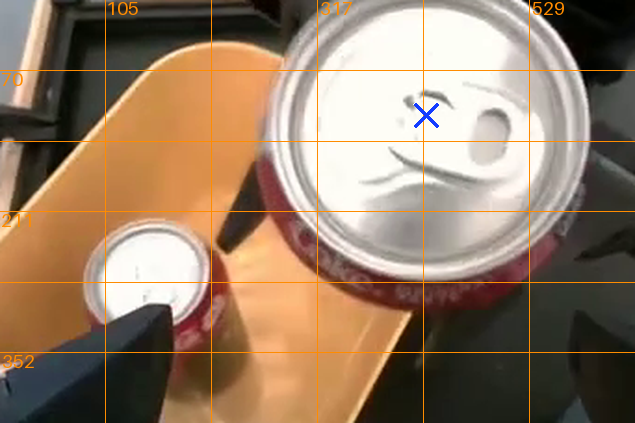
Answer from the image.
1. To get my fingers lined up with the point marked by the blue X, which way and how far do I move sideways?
1.1 centimeters right
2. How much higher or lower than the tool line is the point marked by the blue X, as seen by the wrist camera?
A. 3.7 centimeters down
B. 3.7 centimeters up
B
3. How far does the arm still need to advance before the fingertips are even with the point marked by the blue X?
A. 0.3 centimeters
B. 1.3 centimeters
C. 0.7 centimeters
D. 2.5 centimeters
D
